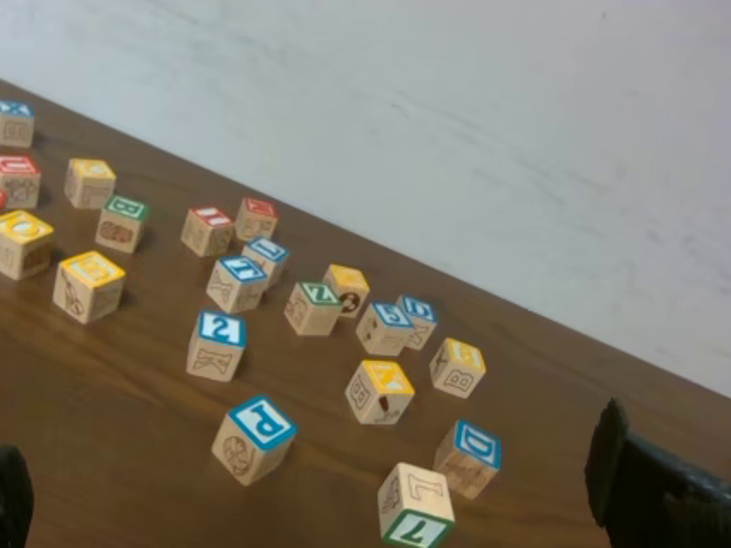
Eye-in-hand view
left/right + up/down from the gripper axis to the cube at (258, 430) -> 2.5 centimeters to the left, 11.7 centimeters down
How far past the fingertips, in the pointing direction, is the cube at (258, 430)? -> 16.2 centimeters
